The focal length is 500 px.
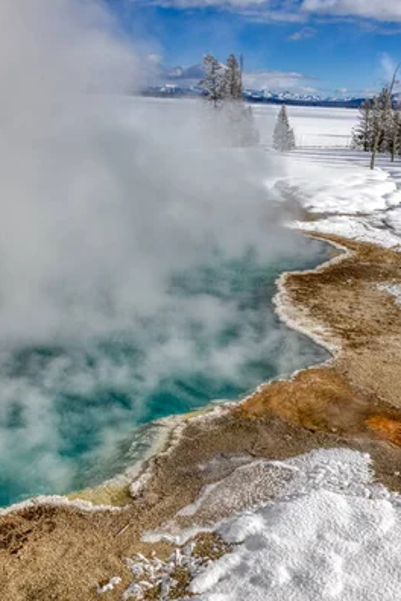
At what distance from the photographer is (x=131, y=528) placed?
4.63 meters

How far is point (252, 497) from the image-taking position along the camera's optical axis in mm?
4858

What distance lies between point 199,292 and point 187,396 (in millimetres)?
3989

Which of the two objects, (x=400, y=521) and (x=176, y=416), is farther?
(x=176, y=416)

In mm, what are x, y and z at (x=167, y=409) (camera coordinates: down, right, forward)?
(1379, -406, 6668)

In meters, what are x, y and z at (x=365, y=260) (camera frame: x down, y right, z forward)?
(-1.06, 4.32, 12.65)

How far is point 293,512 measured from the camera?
14.7ft

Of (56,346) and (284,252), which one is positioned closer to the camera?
(56,346)

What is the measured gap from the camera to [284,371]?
24.4 ft

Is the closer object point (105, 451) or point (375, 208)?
point (105, 451)

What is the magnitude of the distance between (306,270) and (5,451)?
8.04 metres

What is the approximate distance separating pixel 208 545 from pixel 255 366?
3.56 m

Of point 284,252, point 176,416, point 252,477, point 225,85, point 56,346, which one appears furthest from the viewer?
point 225,85

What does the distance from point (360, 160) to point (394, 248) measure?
98.2ft

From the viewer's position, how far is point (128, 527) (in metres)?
4.65

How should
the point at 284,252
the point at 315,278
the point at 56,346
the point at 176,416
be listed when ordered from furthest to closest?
the point at 284,252
the point at 315,278
the point at 56,346
the point at 176,416

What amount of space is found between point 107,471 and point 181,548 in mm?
1490

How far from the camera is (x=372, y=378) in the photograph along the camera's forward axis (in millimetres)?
6992

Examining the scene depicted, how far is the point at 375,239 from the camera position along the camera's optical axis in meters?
14.7

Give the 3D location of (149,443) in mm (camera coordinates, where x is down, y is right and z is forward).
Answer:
(1609, -563, 5930)

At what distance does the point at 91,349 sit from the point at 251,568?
4.77m

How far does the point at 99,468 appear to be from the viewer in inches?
222

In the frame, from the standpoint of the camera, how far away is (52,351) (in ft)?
26.1
